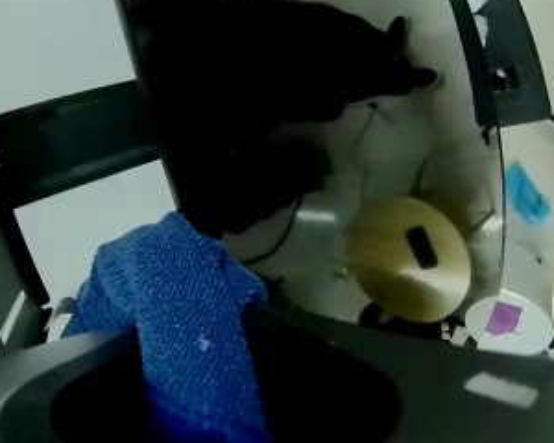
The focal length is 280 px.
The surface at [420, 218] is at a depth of 4 feet.
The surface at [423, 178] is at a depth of 5 feet.
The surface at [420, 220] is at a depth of 4 feet.
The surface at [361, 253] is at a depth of 4 feet.
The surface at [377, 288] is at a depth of 4 feet.
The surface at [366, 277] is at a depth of 4 feet.
